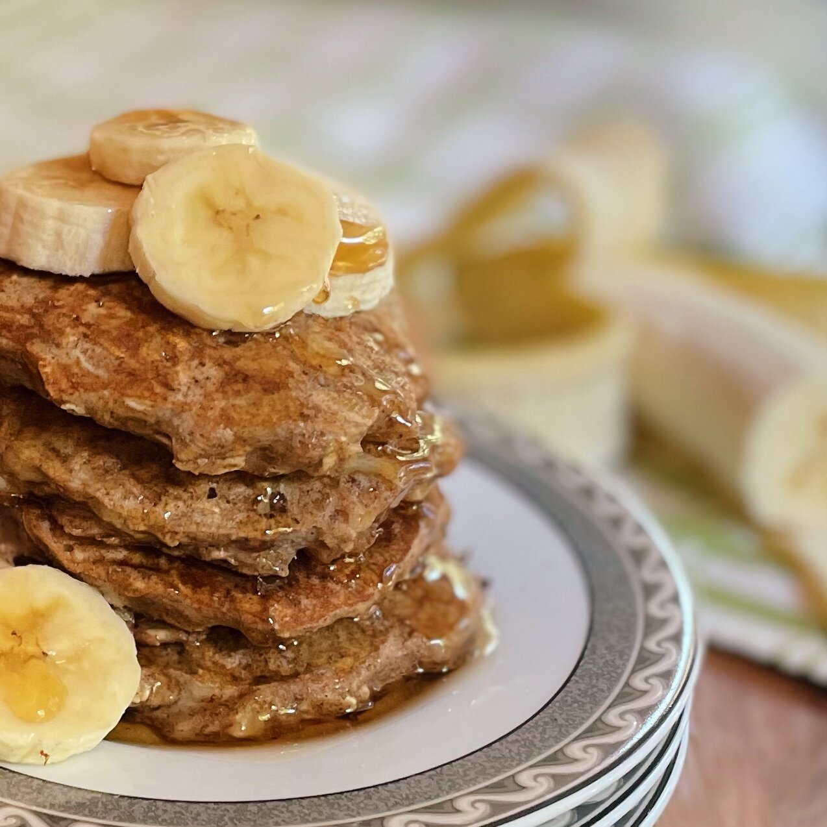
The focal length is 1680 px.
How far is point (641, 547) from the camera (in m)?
0.34
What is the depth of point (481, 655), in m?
0.30
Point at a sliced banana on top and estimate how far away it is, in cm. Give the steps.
Position in the image: (235, 237)
Endpoints: (132, 229), (337, 246)
Size in pixels = sqrt((337 - 132)**2 + (246 - 229)**2) = 206 px
Actual size ~ 3.2 cm
Distance from the camera = focal length * actual size / size in pixels = 1680 * 3.2 / 206 = 26.1 cm
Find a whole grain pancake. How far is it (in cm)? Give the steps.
Position in the image: (237, 591)
Endpoints: (45, 555), (405, 575)
Size in pixels = sqrt((405 - 45)**2 + (575 - 555)**2) = 361 px
Actual size ~ 5.8 cm
Distance from the camera = focal length * actual size / size in pixels = 1680 * 5.8 / 361 = 27.0 cm
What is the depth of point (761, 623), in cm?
39.5
